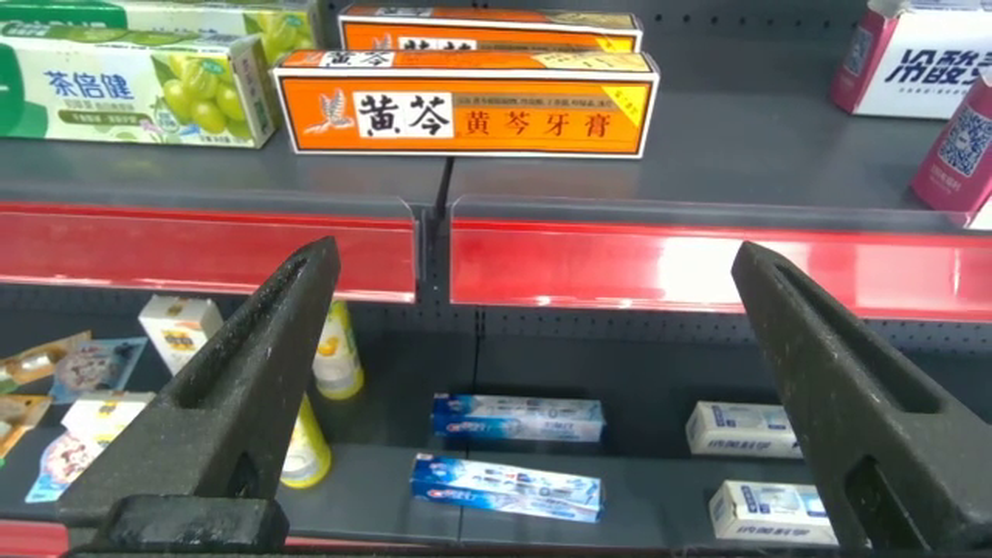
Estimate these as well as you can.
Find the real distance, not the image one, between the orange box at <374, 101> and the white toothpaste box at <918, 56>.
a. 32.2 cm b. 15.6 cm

a

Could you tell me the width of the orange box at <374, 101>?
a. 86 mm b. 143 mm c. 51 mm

c

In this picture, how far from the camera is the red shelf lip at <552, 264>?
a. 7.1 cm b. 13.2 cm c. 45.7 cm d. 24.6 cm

d

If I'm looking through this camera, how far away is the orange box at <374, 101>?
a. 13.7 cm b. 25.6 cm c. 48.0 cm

b

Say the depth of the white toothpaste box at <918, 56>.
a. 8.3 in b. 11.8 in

b

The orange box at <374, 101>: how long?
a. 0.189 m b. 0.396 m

a

